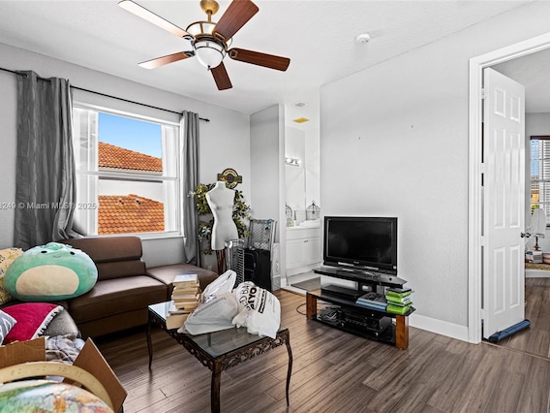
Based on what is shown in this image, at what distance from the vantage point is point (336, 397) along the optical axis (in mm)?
1797

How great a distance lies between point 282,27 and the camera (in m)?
2.45

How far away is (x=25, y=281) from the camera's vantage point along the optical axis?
2.27 metres

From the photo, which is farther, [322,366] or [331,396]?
[322,366]

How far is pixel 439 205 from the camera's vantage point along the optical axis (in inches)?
105

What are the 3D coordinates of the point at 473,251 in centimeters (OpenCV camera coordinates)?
(171, 39, 244)

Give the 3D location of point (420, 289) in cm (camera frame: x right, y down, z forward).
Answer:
(143, 81, 280)

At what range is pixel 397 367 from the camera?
2104 mm

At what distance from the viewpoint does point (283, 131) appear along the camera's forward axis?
4.32m

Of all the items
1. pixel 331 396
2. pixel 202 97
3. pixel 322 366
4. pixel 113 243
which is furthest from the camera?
pixel 202 97

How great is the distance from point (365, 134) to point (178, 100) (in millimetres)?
2541

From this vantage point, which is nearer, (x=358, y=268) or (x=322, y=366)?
(x=322, y=366)

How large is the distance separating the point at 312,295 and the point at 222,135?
2.74m

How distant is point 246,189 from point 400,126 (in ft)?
8.48

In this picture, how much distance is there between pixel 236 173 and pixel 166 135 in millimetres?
1156

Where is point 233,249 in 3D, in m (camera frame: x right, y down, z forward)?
(-0.56, 0.59, 3.94)

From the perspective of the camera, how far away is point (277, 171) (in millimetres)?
4325

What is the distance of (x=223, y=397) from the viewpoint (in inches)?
71.8

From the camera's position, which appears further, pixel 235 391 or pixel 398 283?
pixel 398 283

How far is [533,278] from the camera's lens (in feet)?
14.6

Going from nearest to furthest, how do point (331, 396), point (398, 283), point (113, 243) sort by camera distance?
point (331, 396) < point (398, 283) < point (113, 243)

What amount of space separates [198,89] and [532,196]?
18.4 feet

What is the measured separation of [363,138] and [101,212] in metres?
3.17
